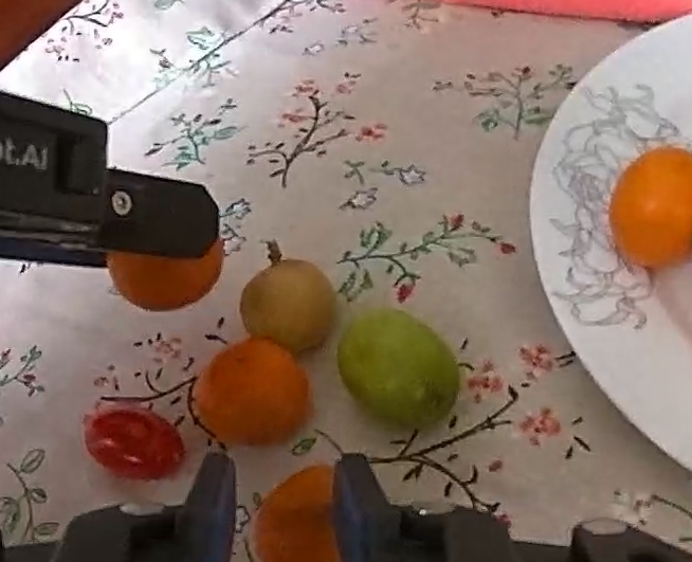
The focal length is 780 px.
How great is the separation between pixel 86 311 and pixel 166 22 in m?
0.163

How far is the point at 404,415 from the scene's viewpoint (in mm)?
194

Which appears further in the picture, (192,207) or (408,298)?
(408,298)

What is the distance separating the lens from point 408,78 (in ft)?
0.993

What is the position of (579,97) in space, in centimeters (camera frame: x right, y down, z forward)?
(7.8, -6.0, 25.0)

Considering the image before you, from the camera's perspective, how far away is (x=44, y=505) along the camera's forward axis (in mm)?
225

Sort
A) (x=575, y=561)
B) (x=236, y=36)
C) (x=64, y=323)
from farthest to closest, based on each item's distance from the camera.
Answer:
(x=236, y=36), (x=64, y=323), (x=575, y=561)

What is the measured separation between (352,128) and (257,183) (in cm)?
4.1

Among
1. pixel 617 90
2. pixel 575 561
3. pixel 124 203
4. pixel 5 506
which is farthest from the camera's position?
pixel 617 90

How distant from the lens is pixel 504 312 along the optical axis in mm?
221

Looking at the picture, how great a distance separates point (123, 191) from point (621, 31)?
0.758 feet

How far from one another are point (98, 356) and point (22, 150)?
0.161 meters

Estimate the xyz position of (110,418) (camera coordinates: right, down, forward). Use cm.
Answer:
(-6.5, 3.9, 21.1)

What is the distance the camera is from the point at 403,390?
193 millimetres

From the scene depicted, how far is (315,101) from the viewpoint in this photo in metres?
0.308

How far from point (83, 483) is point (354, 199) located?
0.419ft

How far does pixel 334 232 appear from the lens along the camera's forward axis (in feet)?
0.847

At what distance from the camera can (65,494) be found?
8.86 inches

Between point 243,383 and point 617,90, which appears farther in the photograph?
point 617,90

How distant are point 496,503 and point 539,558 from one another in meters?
0.097

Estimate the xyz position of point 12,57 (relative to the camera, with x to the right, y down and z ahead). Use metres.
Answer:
(-0.162, -0.111, 0.352)

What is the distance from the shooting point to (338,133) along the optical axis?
0.957 ft
